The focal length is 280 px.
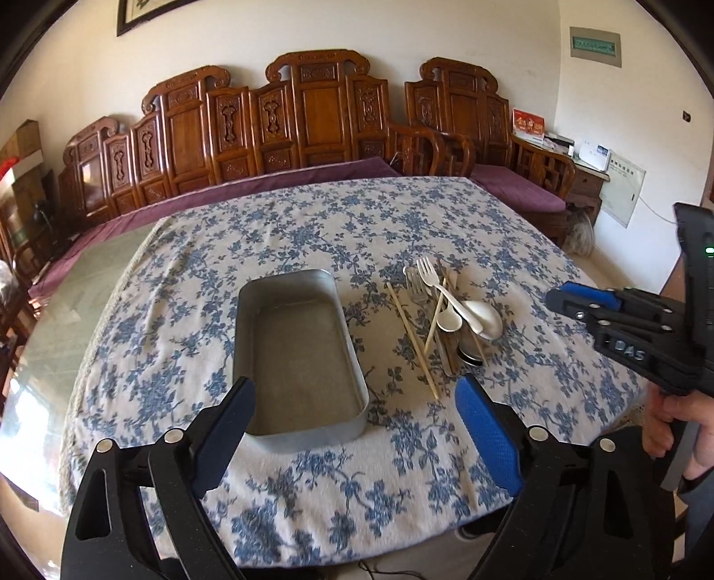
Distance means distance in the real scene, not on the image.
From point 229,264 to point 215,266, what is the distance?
30 millimetres

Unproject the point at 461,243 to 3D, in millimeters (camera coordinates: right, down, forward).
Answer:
(203, -93, 508)

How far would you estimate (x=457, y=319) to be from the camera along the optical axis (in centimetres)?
32.8

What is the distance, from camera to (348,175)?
1.126 metres

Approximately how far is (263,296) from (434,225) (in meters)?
0.382

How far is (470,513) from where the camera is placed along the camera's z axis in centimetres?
17.3

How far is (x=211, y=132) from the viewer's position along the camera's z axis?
1082 millimetres

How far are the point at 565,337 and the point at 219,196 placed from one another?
1.275 metres

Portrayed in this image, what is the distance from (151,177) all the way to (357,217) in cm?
129.6

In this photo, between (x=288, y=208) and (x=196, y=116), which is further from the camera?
(x=196, y=116)

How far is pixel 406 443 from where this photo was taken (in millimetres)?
236

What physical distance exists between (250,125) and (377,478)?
1455mm

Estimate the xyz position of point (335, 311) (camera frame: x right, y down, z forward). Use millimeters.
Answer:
(-29, 28, 365)

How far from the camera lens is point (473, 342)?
1.019 ft

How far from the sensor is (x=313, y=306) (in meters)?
0.374

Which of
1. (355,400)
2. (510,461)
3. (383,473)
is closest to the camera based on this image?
(510,461)

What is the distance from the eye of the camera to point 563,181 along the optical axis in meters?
1.057

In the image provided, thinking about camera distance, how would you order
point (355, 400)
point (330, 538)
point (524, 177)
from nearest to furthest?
point (330, 538) → point (355, 400) → point (524, 177)

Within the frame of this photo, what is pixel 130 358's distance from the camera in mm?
298

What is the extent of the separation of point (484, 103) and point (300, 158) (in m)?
1.141

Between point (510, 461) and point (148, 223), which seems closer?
point (510, 461)

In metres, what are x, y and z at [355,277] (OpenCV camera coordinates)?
(-0.002, -0.020, 0.428)

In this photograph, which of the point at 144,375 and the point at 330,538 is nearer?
the point at 330,538
